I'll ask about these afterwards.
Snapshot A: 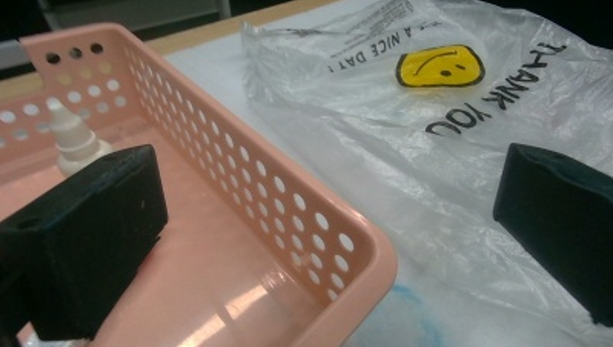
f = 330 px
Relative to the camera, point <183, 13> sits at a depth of 164.9 cm.
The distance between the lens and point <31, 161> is 26.9 cm.
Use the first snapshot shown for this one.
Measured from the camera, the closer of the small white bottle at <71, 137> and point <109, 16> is the small white bottle at <71, 137>.
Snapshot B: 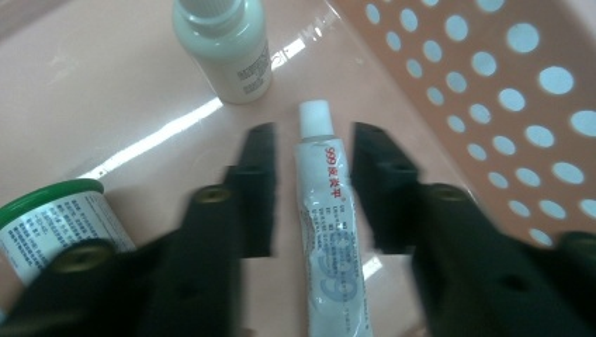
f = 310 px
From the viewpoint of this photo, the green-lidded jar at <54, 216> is 10.6 cm away.
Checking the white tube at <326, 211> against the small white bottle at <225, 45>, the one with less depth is the small white bottle.
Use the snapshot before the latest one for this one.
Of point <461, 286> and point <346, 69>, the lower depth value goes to point <461, 286>.
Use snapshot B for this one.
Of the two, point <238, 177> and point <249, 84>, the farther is point <249, 84>.
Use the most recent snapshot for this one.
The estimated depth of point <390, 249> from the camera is 9.0 cm.
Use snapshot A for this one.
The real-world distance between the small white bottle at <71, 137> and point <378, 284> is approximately 18.0 cm.
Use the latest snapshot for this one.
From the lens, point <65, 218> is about 10.8 cm away.
